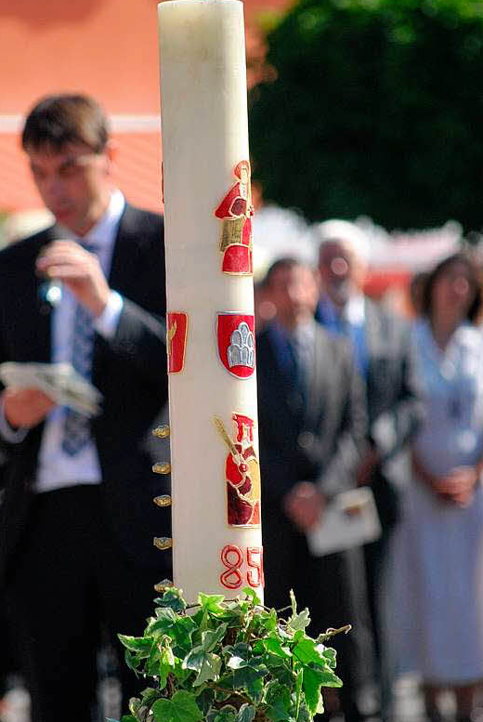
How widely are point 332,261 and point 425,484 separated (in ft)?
4.30

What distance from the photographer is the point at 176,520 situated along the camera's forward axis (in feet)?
14.1

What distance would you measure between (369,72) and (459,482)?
38.2 feet

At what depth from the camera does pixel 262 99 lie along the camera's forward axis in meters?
26.8

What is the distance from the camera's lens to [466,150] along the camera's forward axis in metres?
26.4

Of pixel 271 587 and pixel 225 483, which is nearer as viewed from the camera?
pixel 225 483

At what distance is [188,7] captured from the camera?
4314 millimetres

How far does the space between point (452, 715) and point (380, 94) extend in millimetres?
11383

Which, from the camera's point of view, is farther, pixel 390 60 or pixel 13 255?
pixel 390 60

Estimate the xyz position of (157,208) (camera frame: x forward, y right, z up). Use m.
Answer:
(31.77, -0.73, 1.32)

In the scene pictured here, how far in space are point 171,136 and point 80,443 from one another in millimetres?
3363

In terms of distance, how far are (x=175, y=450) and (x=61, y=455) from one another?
3370 millimetres

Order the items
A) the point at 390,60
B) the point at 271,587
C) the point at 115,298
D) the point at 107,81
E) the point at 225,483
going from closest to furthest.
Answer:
the point at 225,483 < the point at 115,298 < the point at 271,587 < the point at 390,60 < the point at 107,81

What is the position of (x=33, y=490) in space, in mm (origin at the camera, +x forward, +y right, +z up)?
(7662, -433, -269)

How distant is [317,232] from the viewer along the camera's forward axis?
1554 cm

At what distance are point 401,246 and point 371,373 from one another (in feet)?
64.2

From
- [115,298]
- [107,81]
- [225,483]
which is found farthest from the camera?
[107,81]

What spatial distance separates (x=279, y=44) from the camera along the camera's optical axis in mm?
26916

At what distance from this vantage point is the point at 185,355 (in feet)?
14.2

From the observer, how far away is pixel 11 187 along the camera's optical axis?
30.5 m

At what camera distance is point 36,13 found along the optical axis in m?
32.3

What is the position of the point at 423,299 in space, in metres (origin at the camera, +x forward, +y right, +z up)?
(15.45, 0.76, 0.26)

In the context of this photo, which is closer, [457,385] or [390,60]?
[457,385]
